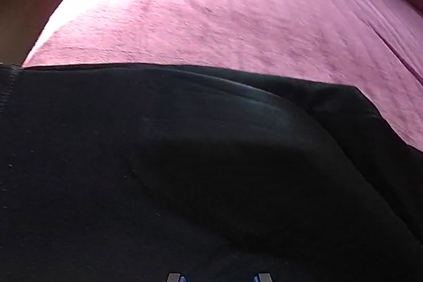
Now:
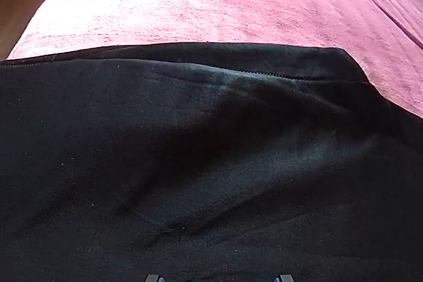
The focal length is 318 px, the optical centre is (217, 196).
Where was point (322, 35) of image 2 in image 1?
[330, 66]
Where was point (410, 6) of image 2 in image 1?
[404, 31]
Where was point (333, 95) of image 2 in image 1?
[346, 131]
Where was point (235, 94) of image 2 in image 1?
[264, 129]
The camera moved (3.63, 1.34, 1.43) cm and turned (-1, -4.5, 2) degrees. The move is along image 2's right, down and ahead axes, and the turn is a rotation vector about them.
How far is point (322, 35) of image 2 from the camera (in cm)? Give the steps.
In image 1: (330, 66)
Lens distortion: too large to triangulate
Depth ~ 31.1 cm
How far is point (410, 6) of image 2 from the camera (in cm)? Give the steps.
In image 1: (404, 31)
Lens distortion: too large to triangulate
Depth ~ 52.8 cm
